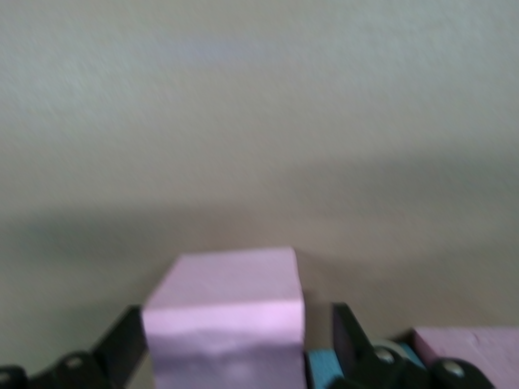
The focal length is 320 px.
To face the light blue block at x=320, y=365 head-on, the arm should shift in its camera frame down.
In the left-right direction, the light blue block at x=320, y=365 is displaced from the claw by 1.7 inches right.
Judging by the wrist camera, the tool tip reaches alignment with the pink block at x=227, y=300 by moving up.
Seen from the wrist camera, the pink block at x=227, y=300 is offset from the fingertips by 0.1 inches left.
